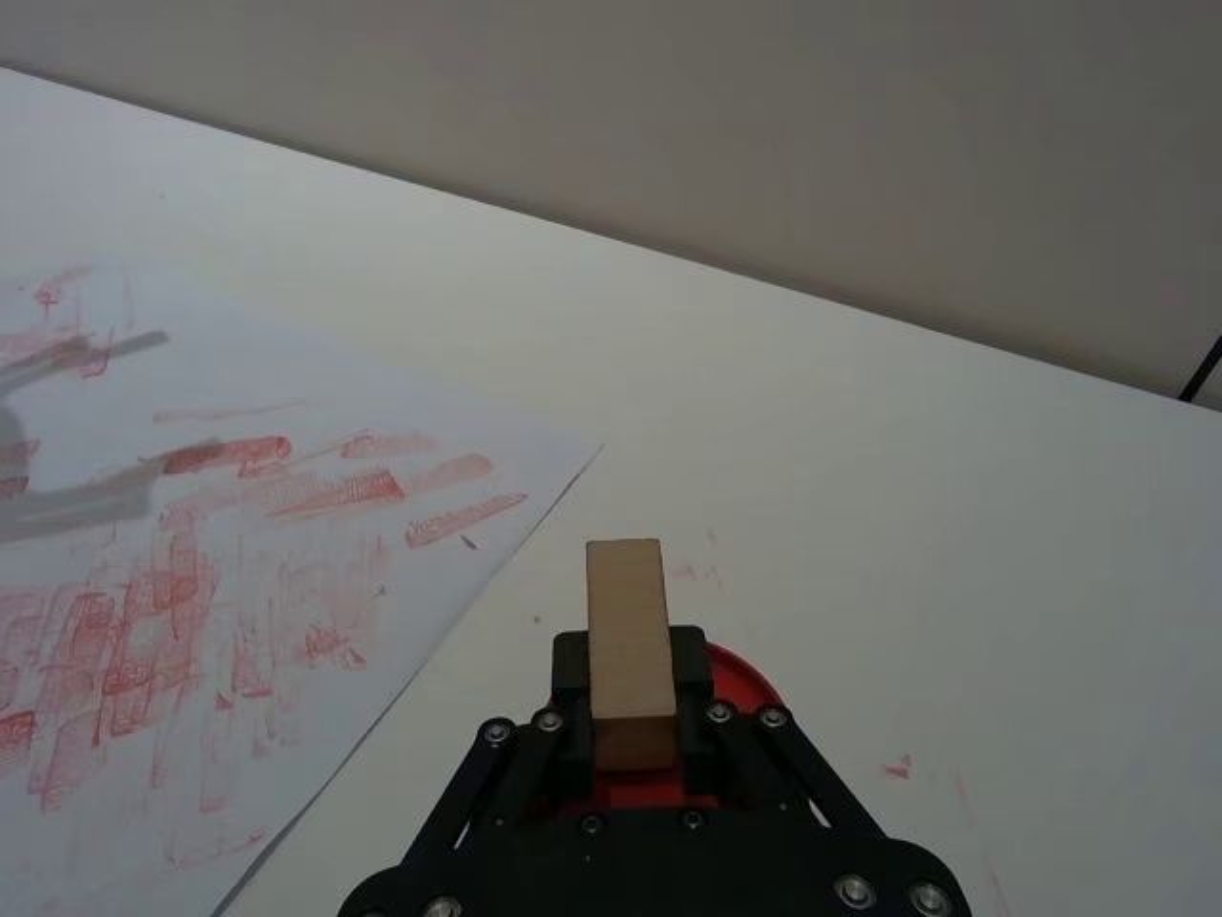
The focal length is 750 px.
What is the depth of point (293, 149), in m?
0.466
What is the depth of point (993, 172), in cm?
29.5
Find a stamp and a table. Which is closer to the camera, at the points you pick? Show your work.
Stamp: pixel (631, 627), depth ≈ 16.0 cm
Table: pixel (993, 497), depth ≈ 27.1 cm
Depths: 16.0 < 27.1
Answer: stamp
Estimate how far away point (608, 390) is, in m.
0.308
